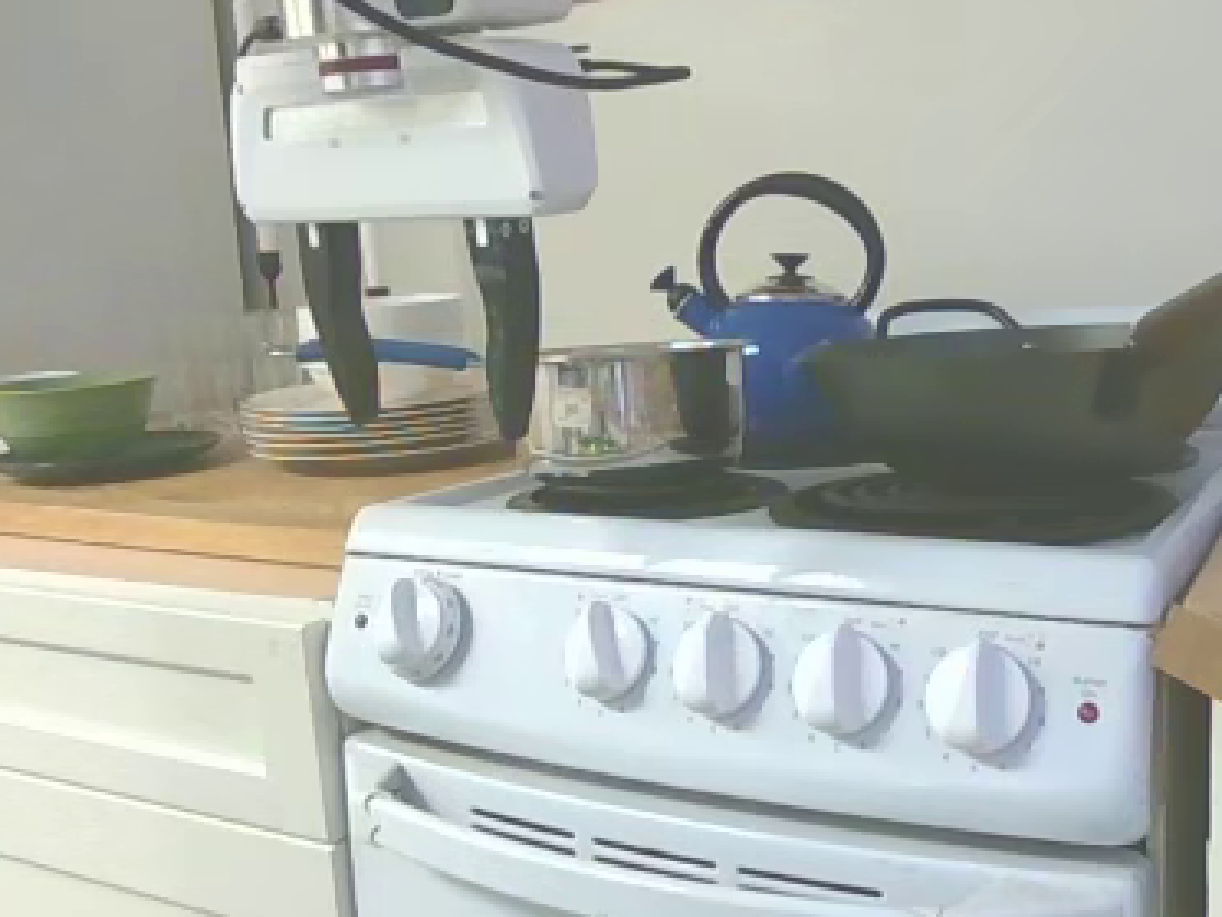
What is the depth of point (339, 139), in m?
0.586
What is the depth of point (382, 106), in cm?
57.1
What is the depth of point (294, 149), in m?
0.603
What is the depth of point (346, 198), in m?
0.591
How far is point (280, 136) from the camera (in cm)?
60.6
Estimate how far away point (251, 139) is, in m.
0.617
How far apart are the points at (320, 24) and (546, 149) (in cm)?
11.2
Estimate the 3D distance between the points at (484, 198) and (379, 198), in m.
0.063
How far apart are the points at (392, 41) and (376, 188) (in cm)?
6.6
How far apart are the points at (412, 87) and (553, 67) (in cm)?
7.0
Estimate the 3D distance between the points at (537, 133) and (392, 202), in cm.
9.3
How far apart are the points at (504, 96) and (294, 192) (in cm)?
14.4
